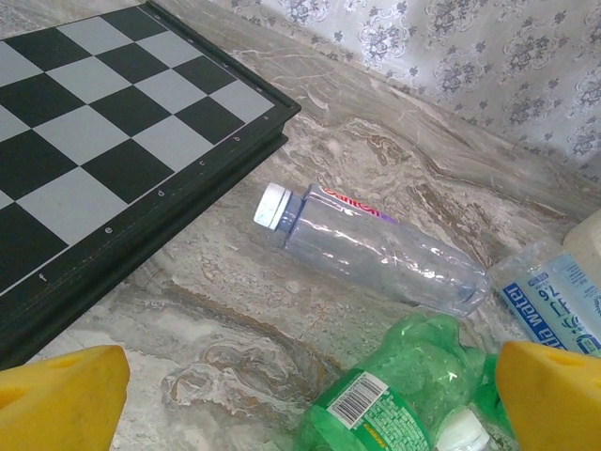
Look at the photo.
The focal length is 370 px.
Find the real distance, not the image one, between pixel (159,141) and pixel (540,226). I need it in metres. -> My estimate is 0.423m.
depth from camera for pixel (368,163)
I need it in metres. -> The camera is 0.387m from pixel (368,163).
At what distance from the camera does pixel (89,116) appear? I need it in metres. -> Its depth is about 0.246m.
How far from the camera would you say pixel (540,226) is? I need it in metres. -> I'd say 0.432m.
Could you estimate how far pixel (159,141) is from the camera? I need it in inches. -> About 10.0in.
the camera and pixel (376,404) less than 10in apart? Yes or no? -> yes
